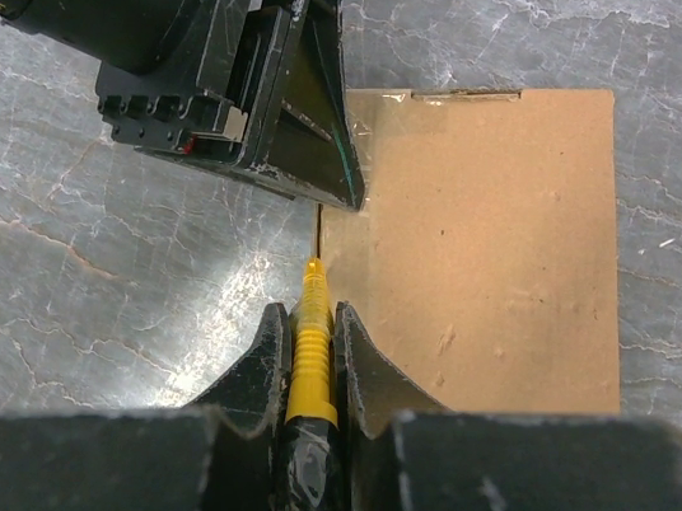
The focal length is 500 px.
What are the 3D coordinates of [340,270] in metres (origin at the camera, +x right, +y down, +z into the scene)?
(0.000, 0.007, 0.224)

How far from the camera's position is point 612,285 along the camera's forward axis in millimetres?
216

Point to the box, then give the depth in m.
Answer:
(491, 245), 0.221 m

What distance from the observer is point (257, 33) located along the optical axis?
0.498ft

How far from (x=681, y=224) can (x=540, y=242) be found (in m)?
0.087

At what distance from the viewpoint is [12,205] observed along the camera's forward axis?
26.7cm

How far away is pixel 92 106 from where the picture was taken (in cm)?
27.2

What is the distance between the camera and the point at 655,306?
0.806 ft

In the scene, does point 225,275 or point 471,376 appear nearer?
point 471,376

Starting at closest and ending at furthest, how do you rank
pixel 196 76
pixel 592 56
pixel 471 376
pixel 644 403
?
1. pixel 196 76
2. pixel 471 376
3. pixel 644 403
4. pixel 592 56

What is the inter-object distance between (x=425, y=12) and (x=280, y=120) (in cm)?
14.5

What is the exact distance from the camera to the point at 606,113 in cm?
22.6

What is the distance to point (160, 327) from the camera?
25.5cm

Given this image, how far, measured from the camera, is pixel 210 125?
0.142 metres

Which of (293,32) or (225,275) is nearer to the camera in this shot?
(293,32)

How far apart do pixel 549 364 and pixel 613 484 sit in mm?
197

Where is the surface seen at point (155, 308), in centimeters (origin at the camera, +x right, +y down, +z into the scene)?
(-9.7, 2.8, 25.6)

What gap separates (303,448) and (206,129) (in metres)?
0.098
